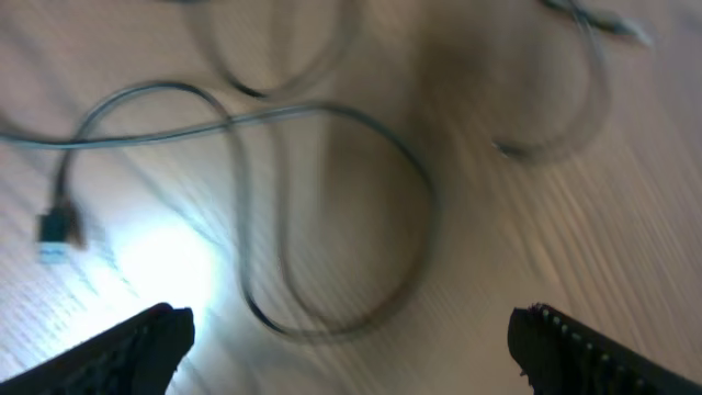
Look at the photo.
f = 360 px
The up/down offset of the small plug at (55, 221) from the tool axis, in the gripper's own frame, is 3.9 centimetres down.
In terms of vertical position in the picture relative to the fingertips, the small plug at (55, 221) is further up.
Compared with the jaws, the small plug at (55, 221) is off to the left.
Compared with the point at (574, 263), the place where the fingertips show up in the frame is lower.
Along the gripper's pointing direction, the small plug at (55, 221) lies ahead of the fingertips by 12.3 centimetres.
